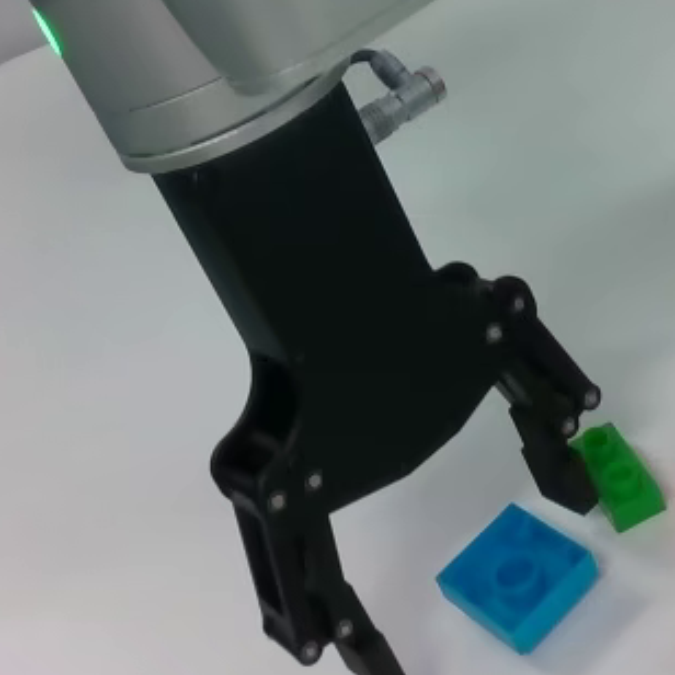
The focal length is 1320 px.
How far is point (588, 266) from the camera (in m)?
0.47
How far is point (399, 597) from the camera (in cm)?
38.2
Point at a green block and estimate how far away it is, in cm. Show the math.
Position in the image: (632, 498)
Edge pixels: (596, 428), (642, 521)
Span in the image = √((642 − 596)² + (521 − 428)²) = 104 px
True span ≈ 3.2 cm
Distance from the camera = focal length × true span ÷ span in the image = 1320 × 3.2 ÷ 104 = 40.6 cm
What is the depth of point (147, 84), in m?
0.27
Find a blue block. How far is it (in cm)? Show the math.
Position in the image: (524, 575)
Edge pixels: (477, 621), (559, 533)
Span in the image = √((559 − 477)² + (621 − 533)²) = 120 px
True span ≈ 3.3 cm
Distance from the camera = focal length × true span ÷ span in the image = 1320 × 3.3 ÷ 120 = 36.3 cm
